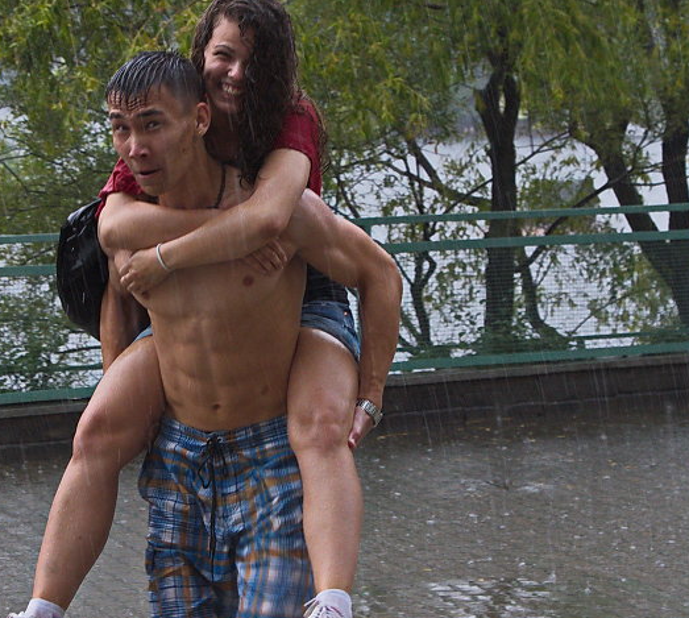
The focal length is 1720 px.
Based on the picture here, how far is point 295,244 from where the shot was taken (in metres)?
3.88

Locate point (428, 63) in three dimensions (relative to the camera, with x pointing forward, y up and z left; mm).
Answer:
(15023, 2135, -735)

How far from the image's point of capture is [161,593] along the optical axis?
156 inches

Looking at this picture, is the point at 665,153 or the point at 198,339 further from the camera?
the point at 665,153

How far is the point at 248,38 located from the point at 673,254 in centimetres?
1188

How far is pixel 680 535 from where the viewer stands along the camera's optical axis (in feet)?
29.8

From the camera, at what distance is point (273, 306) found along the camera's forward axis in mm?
3888

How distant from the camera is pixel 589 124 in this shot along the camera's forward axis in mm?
16133

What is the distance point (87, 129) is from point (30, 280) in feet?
5.45

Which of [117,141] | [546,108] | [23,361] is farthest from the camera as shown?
[546,108]

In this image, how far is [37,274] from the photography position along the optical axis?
13155 mm

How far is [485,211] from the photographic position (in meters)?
15.4

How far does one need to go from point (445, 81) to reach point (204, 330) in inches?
443

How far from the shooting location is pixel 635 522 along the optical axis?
954 centimetres

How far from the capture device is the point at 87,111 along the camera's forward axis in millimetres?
13447

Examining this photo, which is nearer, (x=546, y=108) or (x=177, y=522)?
(x=177, y=522)

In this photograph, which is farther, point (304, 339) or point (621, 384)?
point (621, 384)

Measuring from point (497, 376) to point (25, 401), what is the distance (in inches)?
156

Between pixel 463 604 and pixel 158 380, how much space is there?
3881 mm

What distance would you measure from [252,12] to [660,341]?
11.8m

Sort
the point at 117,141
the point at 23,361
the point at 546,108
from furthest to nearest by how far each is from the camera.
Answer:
the point at 546,108
the point at 23,361
the point at 117,141

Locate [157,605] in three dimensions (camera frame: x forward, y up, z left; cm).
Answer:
(396, -69, 43)

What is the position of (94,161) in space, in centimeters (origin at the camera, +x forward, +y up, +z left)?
(1457, 125, 212)
